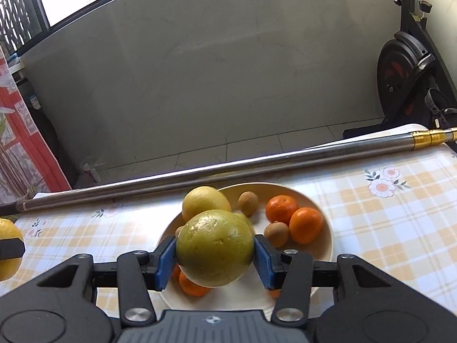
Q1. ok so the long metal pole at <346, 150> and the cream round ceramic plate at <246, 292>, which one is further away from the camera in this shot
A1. long metal pole

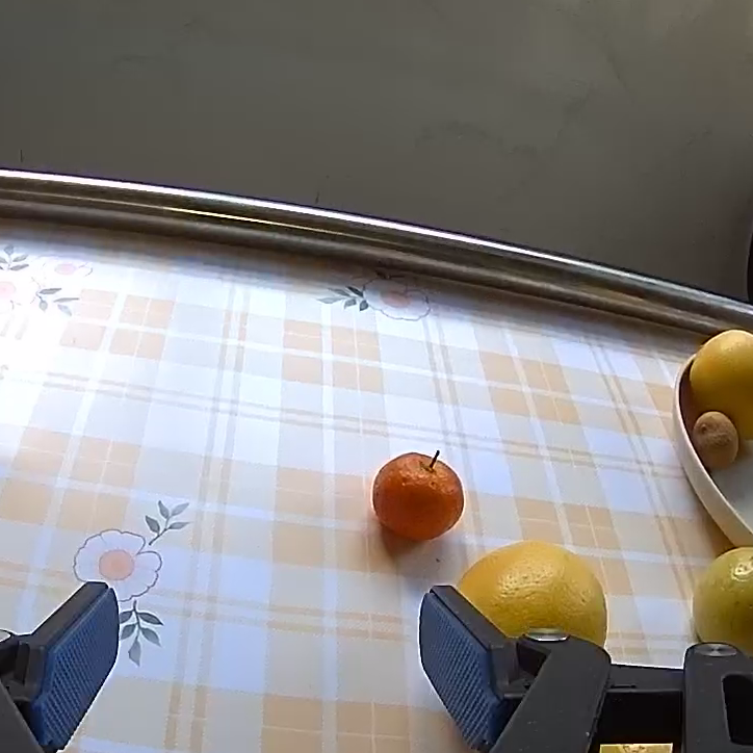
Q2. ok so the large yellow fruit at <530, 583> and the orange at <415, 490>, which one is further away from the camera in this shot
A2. orange

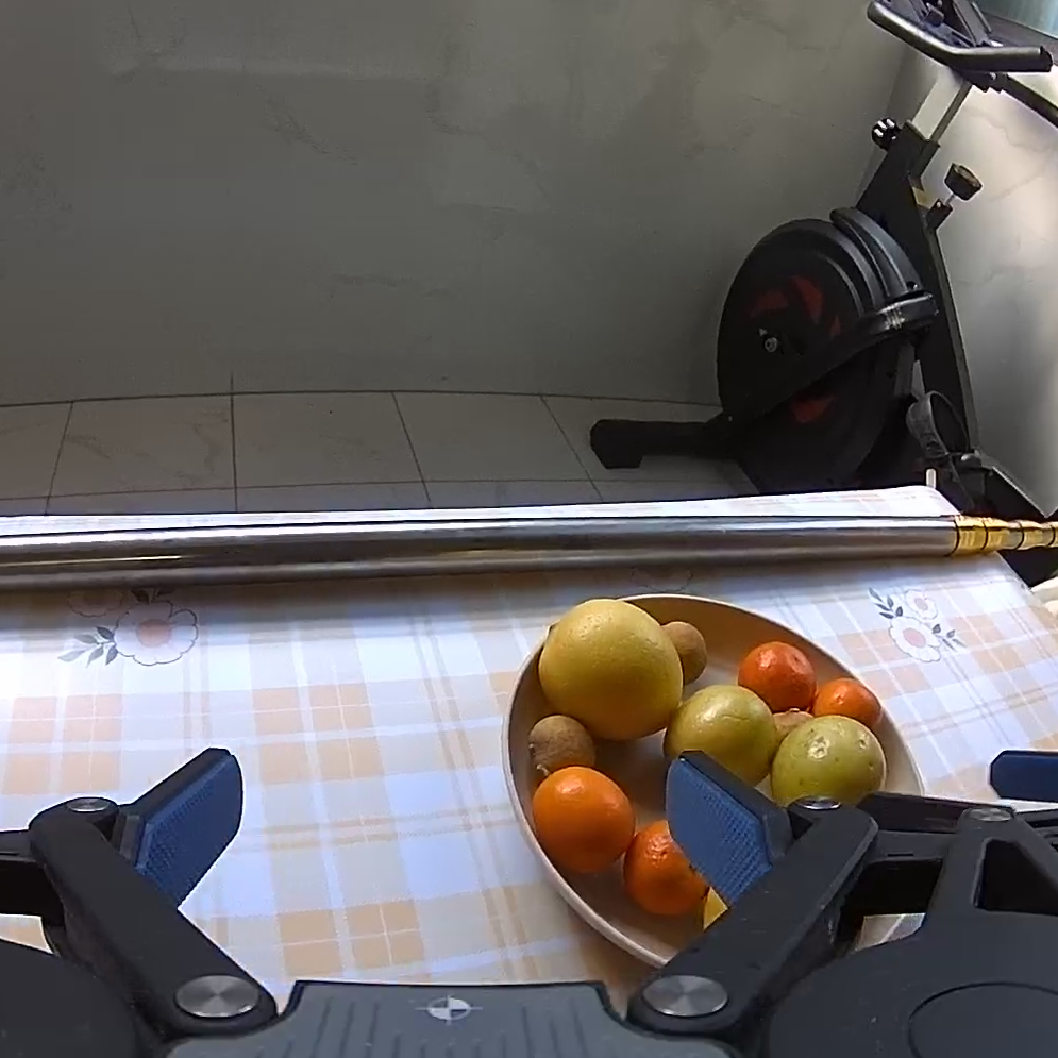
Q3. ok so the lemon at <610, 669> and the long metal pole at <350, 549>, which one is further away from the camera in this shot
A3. long metal pole

